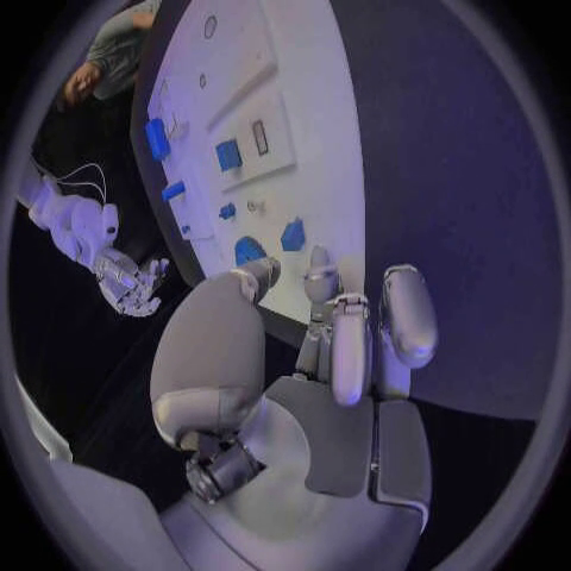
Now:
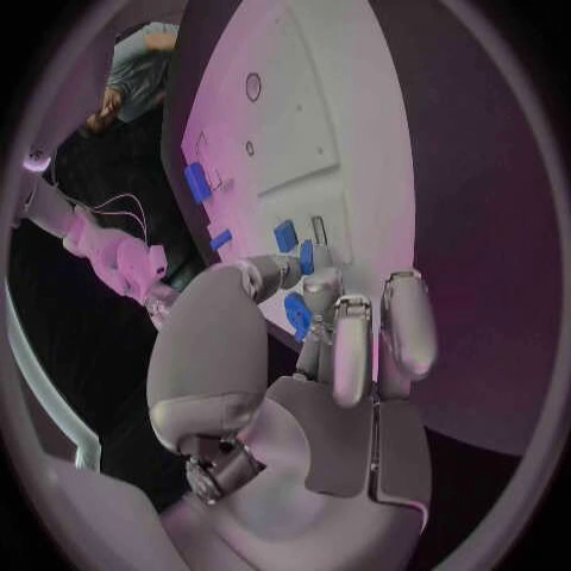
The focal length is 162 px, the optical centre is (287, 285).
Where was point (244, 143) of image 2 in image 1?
[198, 79]
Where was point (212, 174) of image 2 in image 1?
[169, 120]
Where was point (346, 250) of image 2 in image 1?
[287, 148]
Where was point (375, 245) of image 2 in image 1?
[317, 135]
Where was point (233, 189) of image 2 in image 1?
[188, 134]
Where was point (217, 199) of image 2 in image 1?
[173, 150]
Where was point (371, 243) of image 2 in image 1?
[313, 134]
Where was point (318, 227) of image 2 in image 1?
[258, 134]
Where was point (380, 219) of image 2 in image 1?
[319, 104]
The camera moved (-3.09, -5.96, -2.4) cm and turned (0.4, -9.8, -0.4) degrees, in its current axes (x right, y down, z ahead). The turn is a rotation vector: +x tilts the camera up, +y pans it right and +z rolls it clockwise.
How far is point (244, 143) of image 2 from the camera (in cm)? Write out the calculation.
Same point in image 1: (198, 79)
Lens distortion: too large to triangulate
Depth ~ 14.3 cm
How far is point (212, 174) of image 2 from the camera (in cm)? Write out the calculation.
Same point in image 1: (169, 120)
Lens distortion: too large to triangulate
Depth ~ 19.4 cm
